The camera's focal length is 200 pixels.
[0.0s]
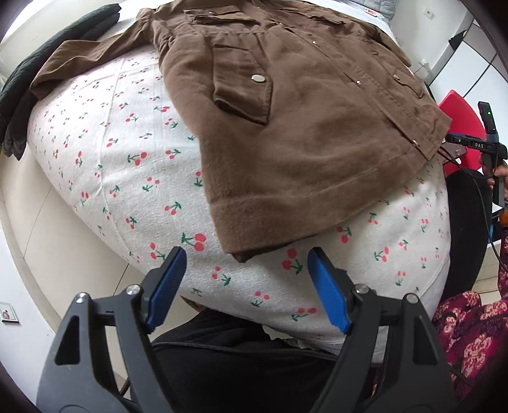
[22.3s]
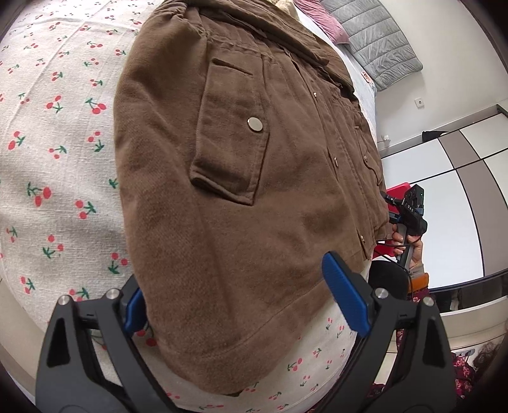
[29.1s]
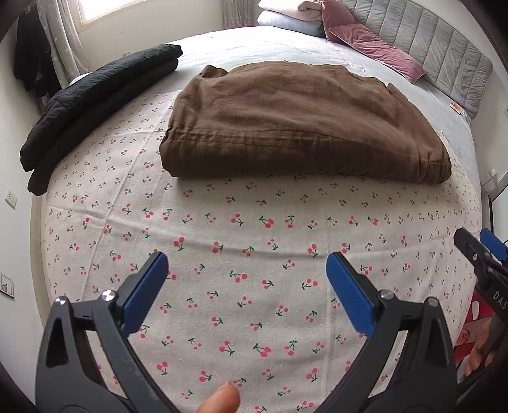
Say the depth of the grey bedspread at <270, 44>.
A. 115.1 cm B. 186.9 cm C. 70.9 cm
C
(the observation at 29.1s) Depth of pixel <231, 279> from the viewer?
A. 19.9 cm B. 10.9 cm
A
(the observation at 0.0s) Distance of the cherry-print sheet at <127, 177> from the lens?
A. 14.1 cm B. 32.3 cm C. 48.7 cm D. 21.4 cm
A
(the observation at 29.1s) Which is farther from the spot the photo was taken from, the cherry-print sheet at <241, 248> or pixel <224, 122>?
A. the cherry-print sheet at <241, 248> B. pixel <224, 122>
B
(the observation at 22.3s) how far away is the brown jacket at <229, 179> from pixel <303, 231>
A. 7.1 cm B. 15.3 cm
A
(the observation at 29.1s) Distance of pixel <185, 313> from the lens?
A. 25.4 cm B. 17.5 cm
B
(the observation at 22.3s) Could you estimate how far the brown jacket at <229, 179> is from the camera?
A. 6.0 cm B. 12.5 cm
B
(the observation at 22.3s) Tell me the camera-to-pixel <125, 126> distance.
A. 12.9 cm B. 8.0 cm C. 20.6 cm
B
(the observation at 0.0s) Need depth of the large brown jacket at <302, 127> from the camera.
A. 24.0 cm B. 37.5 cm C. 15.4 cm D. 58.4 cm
C
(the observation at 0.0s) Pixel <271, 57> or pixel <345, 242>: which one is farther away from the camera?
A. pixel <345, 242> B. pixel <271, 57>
B
